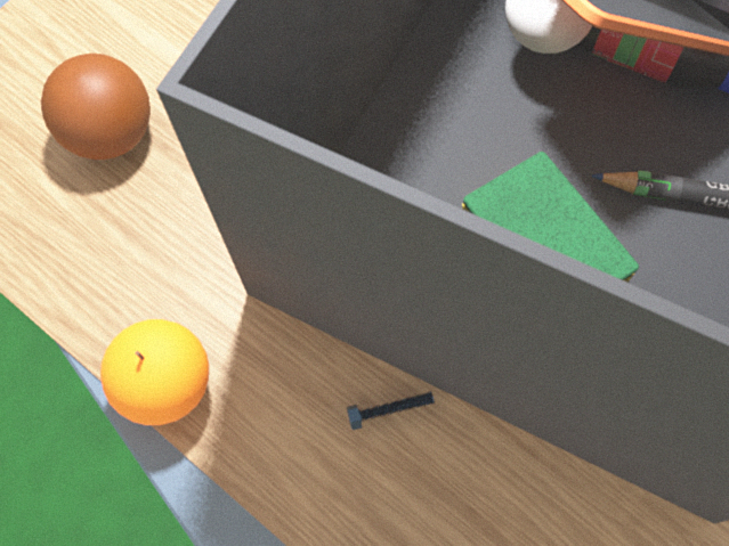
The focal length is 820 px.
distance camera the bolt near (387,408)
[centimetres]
47.3 centimetres
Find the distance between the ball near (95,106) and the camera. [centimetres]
49.5 centimetres
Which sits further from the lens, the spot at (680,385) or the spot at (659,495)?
the spot at (659,495)
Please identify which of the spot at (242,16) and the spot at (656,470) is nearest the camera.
the spot at (242,16)
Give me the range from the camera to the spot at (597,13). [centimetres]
40.9 centimetres
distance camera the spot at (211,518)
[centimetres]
46.3 centimetres
